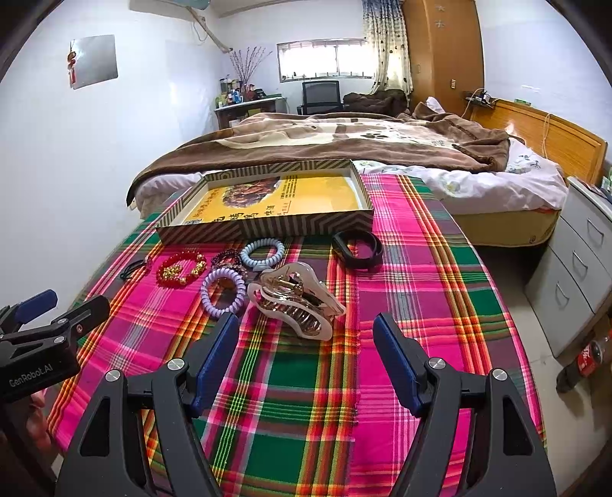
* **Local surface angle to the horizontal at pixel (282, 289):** 14°
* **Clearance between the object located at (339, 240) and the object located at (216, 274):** 4 in
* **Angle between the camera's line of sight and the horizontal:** 38°
